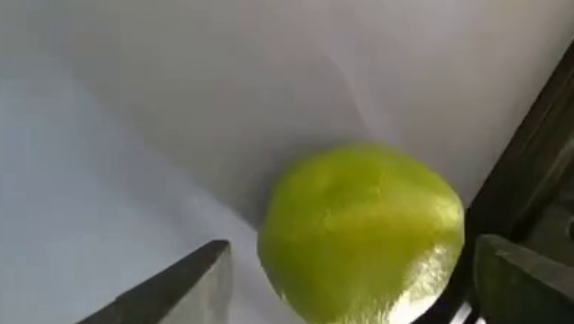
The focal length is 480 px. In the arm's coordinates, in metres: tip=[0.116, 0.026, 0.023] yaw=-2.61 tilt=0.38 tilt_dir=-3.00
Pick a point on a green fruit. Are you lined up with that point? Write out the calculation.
Green fruit: at (360, 233)
Spot straight below the gripper: (347, 259)
Error right in the image: about 0.004 m
Error up in the image: about 0.005 m
Image right, in the arm's axes = (cos(yaw), sin(yaw)) = (cos(-2.61), sin(-2.61)) = (-0.862, -0.507)
Image up, in the arm's axes = (-sin(yaw), cos(yaw)) = (0.507, -0.862)
Move = error right * image right + error up * image up = 0.004 * (-0.862, -0.507) + 0.005 * (0.507, -0.862) = (-0.001, -0.006) m
Target = tip + move = (0.116, 0.026) + (-0.001, -0.006) = (0.115, 0.020) m
Length of the move = sqrt((-0.001)^2 + (-0.006)^2) = 0.006 m
Lined up (within 0.02 m)? 0.006 < 0.02, so yes
